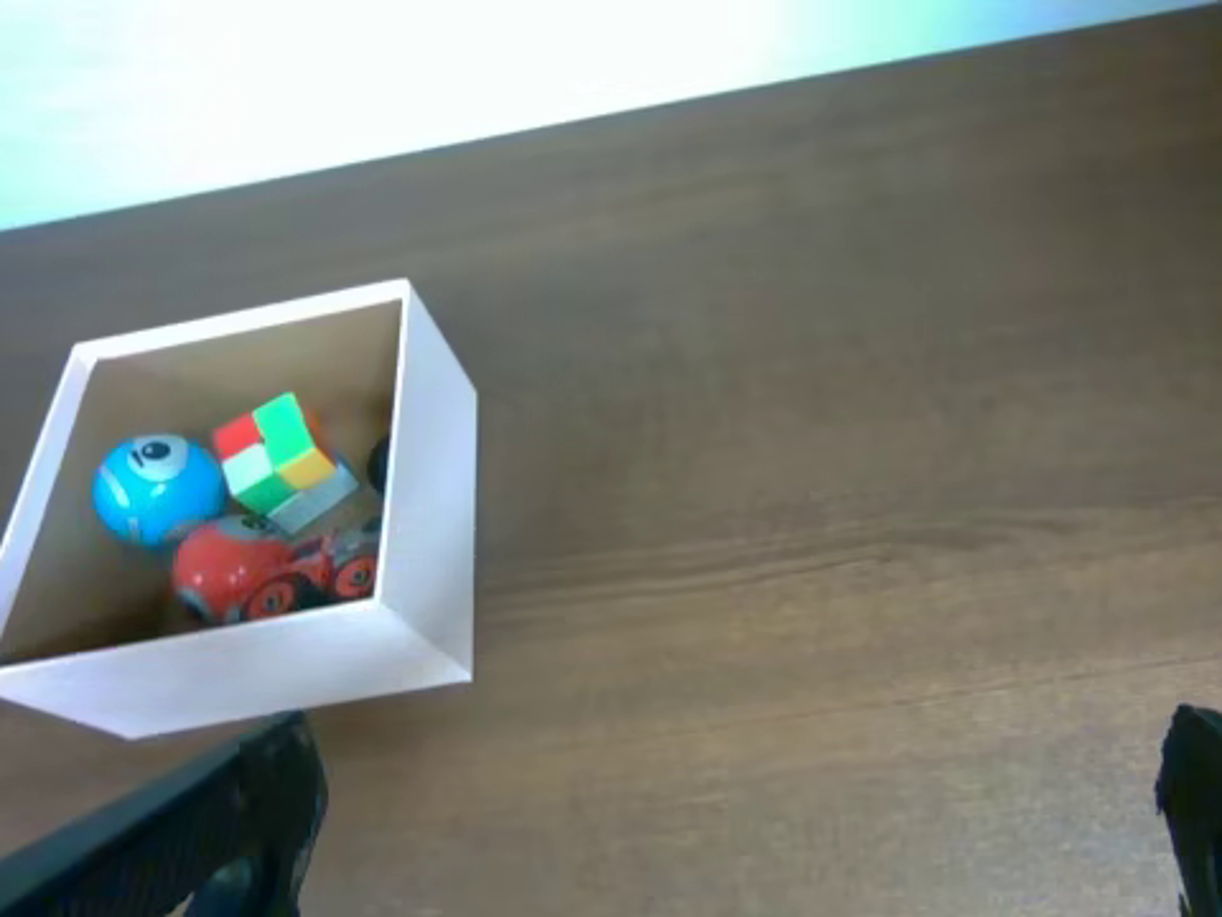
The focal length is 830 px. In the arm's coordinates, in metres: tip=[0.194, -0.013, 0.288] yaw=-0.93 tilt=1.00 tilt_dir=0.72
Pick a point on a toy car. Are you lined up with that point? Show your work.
Toy car: pixel (250, 576)
Spot straight below the gripper: below the picture
Error right in the picture ≈ -0.269 m
Error up in the picture ≈ 0.148 m
Picture right, in the arm's axes = (cos(yaw), sin(yaw)) = (cos(-0.93), sin(-0.93)) = (0.598, -0.802)
Picture up, in the arm's axes = (-sin(yaw), cos(yaw)) = (0.802, 0.598)
Move = error right * picture right + error up * picture up = -0.269 * (0.598, -0.802) + 0.148 * (0.802, 0.598) = (-0.042, 0.304) m
Goal = tip + move = (0.194, -0.013) + (-0.042, 0.304) = (0.152, 0.291) m
Length of the move = sqrt((-0.042)^2 + 0.304^2) = 0.307 m
Lined up (within 0.02 m)? 0.307 >= 0.02, so no
